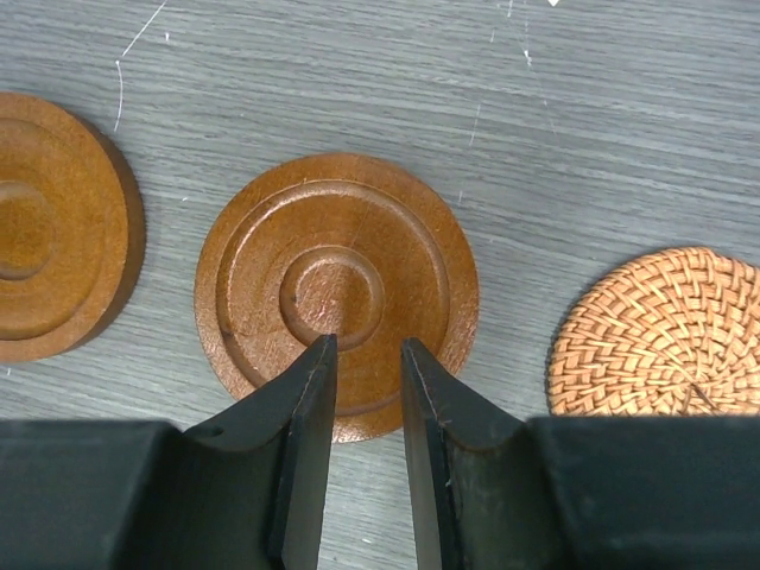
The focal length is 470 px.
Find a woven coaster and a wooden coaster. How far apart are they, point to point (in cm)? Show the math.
Woven coaster: at (658, 341), depth ≈ 16.8 cm
Wooden coaster: at (339, 244), depth ≈ 17.7 cm
Offset in the image plane ≈ 12.2 cm
Depth offset = 17.7 − 16.8 = 0.9 cm
Distance = √(offset in the image plane² + depth offset²) = √(12.2² + 0.9²) = 12.2 cm
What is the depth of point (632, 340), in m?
0.17
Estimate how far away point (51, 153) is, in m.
0.18
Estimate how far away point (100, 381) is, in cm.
19.9
